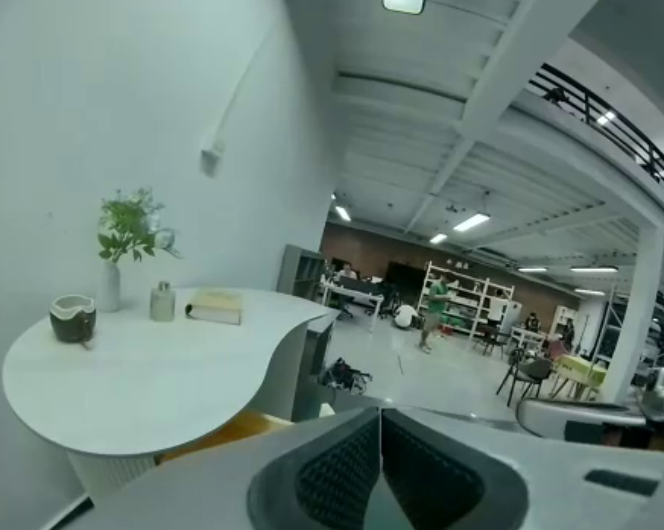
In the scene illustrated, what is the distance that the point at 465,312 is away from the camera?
14.301 ft

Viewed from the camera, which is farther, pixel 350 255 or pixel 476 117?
pixel 350 255

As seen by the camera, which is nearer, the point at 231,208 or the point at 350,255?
the point at 231,208

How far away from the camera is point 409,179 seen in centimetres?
347.0

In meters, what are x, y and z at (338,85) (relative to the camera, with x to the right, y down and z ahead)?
(-0.006, -1.579, 1.805)

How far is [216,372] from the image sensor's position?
0.391 m

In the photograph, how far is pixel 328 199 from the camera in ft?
8.653

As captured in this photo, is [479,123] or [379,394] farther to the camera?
[379,394]

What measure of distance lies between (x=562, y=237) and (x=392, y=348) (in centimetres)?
374.3

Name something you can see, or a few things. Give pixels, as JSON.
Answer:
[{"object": "table", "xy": [143, 371]}]

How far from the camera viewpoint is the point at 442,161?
2.625 m

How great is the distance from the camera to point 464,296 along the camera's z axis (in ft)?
14.328

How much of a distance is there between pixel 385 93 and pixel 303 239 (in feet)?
4.837

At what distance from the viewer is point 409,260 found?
15.549ft

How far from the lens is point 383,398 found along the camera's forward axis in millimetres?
2096

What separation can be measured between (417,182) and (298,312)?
326.3 centimetres

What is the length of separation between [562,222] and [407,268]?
10.014 feet

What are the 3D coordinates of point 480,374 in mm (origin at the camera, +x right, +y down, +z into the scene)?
(2460, 1813, 3027)
